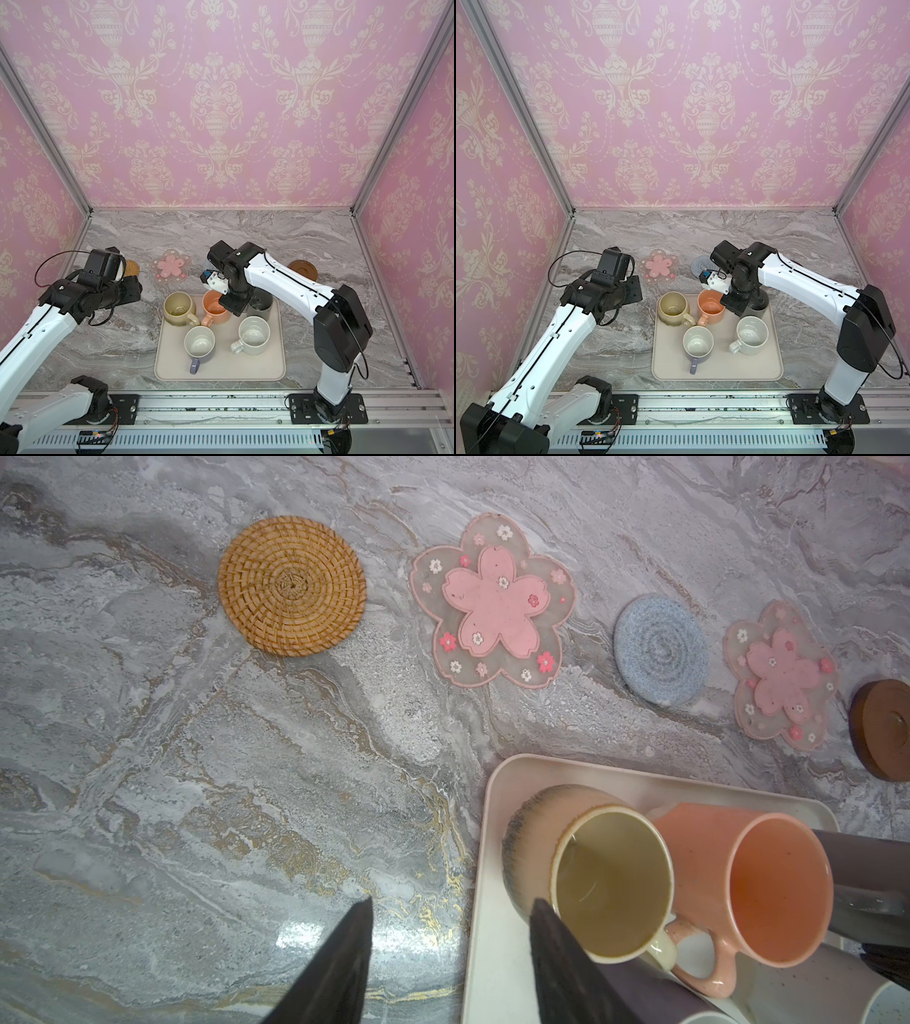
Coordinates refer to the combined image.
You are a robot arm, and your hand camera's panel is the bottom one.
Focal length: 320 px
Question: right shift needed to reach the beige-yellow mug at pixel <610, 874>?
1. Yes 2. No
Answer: 1

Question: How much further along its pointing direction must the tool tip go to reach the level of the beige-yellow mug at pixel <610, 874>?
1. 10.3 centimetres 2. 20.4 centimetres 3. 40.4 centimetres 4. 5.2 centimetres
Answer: 1

